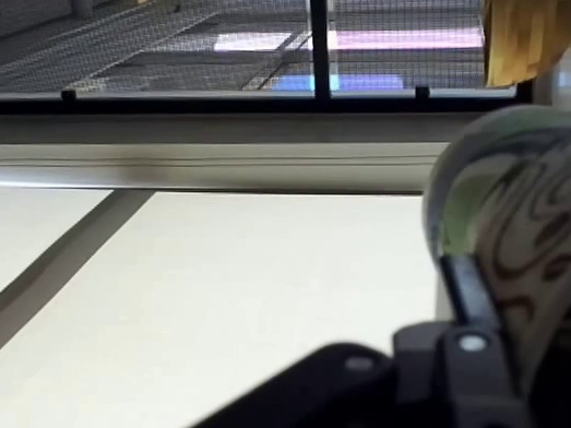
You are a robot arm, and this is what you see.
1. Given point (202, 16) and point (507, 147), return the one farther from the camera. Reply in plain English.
For point (202, 16) versus point (507, 147), the deeper object is point (202, 16).
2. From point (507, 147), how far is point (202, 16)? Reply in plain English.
Measured point to point, point (507, 147) and point (202, 16) are 2.43 m apart.
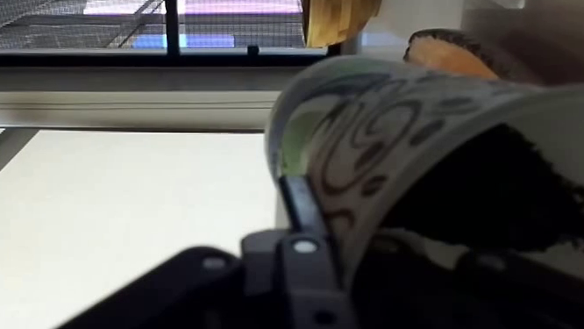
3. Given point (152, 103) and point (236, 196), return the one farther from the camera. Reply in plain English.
For point (152, 103) versus point (236, 196), the deeper object is point (152, 103).
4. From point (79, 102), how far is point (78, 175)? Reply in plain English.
Measured point to point, point (79, 102) and point (78, 175) are 0.29 m apart.
